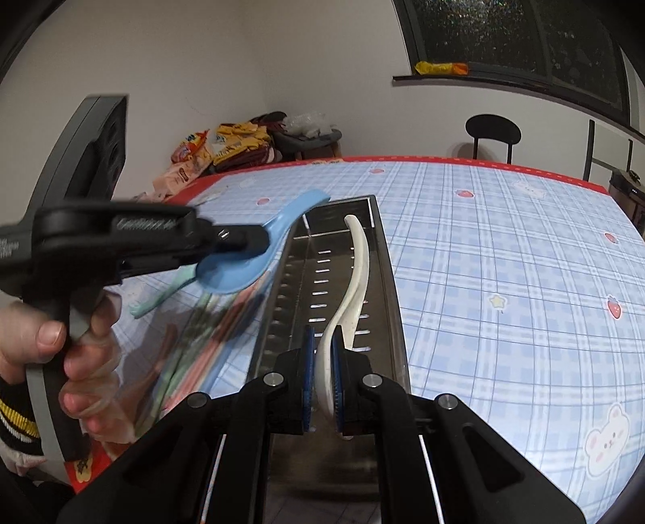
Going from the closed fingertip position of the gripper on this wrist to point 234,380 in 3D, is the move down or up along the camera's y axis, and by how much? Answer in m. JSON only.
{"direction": "down", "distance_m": 0.058}

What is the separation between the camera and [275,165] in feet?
2.09

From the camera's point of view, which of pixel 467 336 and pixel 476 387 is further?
pixel 467 336

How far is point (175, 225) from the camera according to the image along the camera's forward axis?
0.10 meters

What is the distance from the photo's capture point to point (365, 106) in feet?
3.40

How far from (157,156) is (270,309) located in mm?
975

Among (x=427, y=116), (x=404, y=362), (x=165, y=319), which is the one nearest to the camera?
(x=404, y=362)

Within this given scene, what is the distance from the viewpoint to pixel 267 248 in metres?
0.17

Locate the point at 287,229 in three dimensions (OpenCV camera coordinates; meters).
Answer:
(-0.025, -0.028, 0.180)

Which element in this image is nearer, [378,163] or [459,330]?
[459,330]

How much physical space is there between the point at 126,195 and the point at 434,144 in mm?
1368

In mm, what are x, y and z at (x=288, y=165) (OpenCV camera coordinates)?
(-85, -268, 606)

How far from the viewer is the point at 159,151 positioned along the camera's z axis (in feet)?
2.51

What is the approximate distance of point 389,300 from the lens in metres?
0.16

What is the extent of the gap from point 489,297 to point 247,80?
1.49 meters

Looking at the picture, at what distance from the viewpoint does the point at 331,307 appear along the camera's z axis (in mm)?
220

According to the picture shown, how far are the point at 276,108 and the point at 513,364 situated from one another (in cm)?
151.4

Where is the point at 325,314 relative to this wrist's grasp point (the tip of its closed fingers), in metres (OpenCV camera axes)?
(0.003, 0.005, 0.087)

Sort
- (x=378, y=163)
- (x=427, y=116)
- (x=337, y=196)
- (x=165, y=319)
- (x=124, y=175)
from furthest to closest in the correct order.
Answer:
1. (x=427, y=116)
2. (x=124, y=175)
3. (x=378, y=163)
4. (x=337, y=196)
5. (x=165, y=319)

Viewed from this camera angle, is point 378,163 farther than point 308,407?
Yes

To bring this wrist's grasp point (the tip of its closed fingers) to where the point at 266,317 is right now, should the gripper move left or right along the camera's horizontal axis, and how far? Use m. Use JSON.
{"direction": "left", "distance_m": 0.041}

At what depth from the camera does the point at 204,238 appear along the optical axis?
0.12 metres

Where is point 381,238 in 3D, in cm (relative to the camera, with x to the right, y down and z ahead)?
(5.3, -2.6, 21.3)

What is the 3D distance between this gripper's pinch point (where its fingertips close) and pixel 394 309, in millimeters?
52

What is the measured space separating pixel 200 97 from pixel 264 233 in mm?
1152

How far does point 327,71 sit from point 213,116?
612mm

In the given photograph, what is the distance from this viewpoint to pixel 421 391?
0.14 m
